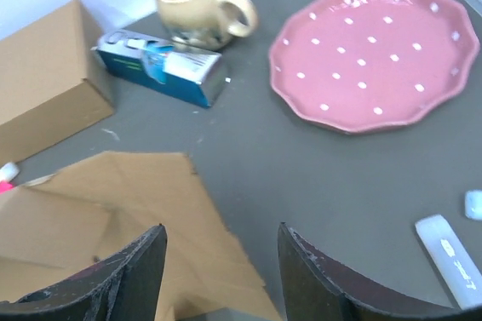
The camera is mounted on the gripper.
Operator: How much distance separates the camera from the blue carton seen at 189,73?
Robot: 0.377 m.
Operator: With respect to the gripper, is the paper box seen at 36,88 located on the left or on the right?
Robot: Left.
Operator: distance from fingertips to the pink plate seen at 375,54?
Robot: 0.300 m.
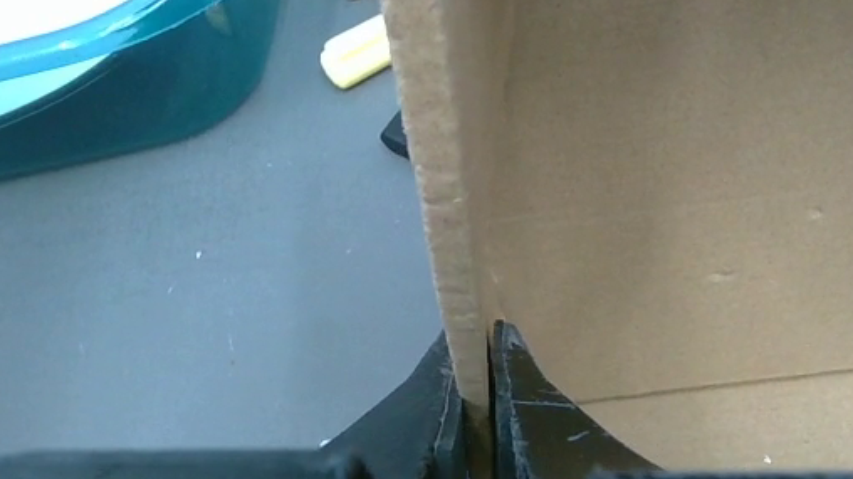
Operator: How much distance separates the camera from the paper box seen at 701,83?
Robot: 0.147 m.
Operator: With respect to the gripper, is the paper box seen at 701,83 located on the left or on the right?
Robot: Right.
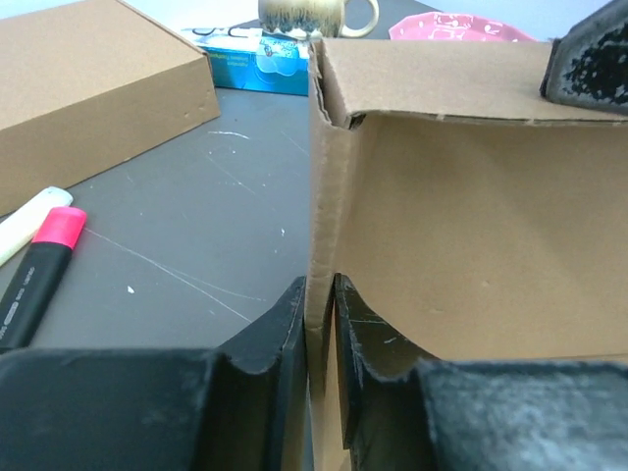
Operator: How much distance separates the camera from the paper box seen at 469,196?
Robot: 0.137 m.
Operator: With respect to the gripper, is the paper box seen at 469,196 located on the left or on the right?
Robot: Right.
